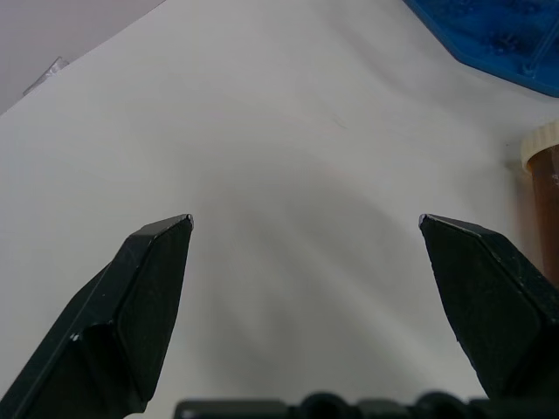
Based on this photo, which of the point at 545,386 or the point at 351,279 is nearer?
the point at 545,386

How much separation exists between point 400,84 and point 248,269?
0.424 feet

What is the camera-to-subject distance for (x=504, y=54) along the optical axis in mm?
185

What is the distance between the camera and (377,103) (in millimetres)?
184

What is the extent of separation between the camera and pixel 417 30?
0.202 metres

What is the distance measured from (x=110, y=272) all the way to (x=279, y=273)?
3.64 inches

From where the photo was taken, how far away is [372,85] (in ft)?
0.622

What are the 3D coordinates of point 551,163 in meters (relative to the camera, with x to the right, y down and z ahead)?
(0.114, -0.019, 0.142)

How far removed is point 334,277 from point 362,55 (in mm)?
132

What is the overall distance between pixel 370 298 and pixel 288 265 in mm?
37

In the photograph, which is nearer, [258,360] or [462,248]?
[462,248]

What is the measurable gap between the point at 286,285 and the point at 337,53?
139mm

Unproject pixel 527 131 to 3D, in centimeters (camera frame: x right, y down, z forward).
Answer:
(12.1, -3.8, 16.5)

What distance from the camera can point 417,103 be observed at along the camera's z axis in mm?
181

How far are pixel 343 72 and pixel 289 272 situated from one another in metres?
0.120

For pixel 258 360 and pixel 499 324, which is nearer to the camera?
pixel 499 324

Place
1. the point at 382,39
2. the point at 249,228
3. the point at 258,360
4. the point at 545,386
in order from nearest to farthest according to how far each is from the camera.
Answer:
the point at 545,386, the point at 258,360, the point at 249,228, the point at 382,39

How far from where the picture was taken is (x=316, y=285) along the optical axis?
0.147 meters

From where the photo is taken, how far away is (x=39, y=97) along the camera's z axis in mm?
235

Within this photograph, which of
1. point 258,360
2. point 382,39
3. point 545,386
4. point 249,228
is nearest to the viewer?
point 545,386

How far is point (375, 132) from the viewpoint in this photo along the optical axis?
0.579 ft

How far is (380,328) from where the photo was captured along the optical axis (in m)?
0.132

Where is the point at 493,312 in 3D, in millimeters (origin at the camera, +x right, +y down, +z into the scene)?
(44, 21, 69)
